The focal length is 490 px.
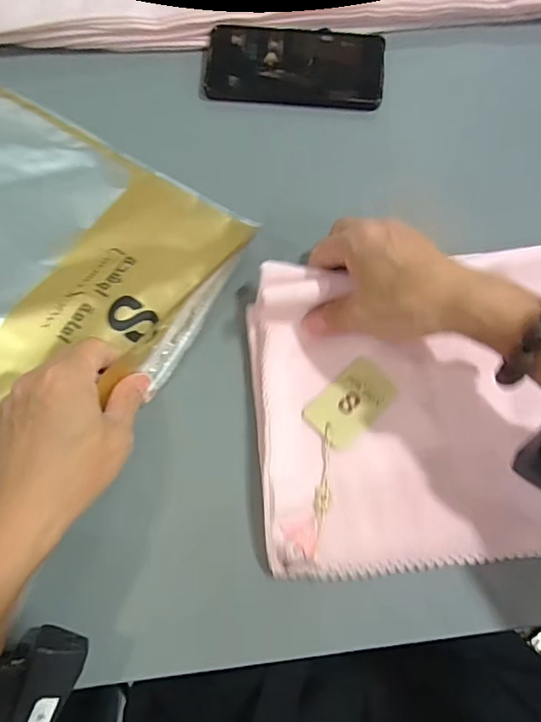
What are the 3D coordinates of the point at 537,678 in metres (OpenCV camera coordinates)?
(0.236, 0.281, 0.435)

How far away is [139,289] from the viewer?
0.395 metres

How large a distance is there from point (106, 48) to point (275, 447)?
0.418 metres

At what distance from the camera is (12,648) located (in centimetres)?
28.0

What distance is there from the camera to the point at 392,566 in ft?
1.037

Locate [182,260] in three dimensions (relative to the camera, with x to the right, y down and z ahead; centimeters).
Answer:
(-7.3, -8.3, 40.7)

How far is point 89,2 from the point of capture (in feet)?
1.494

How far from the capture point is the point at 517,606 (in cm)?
31.9

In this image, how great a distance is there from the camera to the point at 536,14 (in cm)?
47.4

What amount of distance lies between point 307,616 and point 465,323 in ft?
0.738

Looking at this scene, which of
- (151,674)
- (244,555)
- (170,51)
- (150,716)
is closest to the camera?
(151,674)

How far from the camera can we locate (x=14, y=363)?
376mm

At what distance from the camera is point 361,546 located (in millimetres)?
318

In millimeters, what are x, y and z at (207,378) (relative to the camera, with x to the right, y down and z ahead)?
(-48, 13, 380)

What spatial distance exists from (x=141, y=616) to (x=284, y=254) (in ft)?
0.953

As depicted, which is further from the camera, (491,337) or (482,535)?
(482,535)

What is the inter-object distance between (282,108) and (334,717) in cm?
51.5

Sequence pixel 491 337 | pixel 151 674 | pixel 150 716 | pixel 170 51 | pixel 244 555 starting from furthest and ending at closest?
pixel 170 51 → pixel 150 716 → pixel 244 555 → pixel 151 674 → pixel 491 337

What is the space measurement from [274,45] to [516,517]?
0.451m

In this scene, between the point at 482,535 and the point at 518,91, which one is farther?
the point at 518,91

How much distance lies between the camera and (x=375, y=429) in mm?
346

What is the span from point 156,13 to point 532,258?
402 mm

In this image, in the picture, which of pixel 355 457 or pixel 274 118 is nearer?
pixel 355 457
